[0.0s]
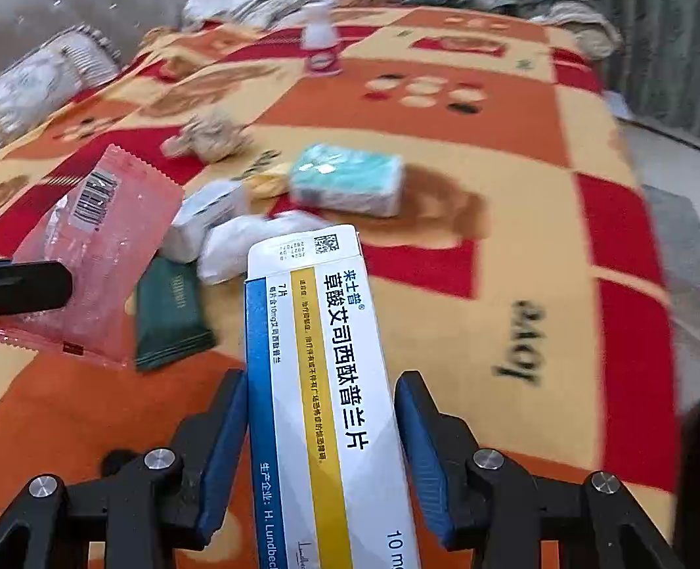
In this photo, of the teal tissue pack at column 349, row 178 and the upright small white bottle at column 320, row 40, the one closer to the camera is the teal tissue pack.
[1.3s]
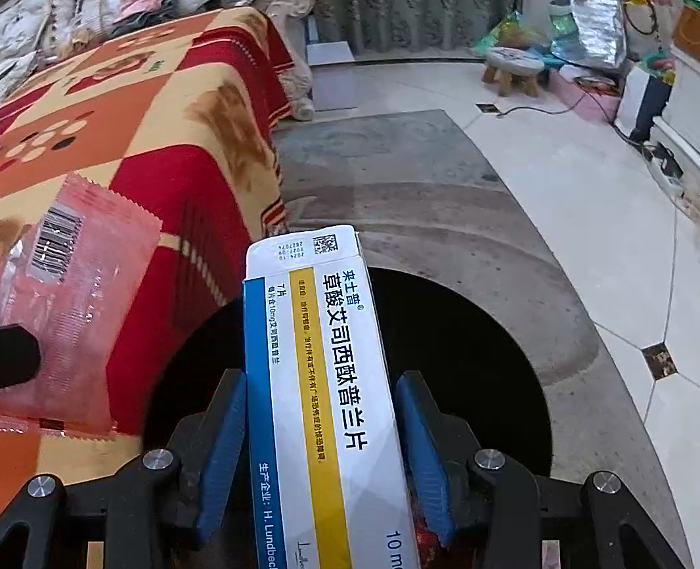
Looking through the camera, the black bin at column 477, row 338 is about 8.7in away.
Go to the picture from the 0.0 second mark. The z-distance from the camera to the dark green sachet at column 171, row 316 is 8.6in.
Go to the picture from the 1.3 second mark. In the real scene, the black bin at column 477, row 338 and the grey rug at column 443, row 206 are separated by 32.3in, point to point.
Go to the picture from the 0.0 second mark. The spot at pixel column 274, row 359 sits 4.5in from the camera.
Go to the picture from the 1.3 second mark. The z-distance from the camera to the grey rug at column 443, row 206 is 39.1in.
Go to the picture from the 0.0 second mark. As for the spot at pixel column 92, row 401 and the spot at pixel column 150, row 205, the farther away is the spot at pixel column 92, row 401.
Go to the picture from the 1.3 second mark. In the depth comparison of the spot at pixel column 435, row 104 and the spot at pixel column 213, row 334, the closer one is the spot at pixel column 213, row 334.
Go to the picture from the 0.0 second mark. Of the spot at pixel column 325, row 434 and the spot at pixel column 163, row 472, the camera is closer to the spot at pixel column 163, row 472.
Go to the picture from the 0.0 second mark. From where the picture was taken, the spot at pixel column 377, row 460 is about 3.7in away.
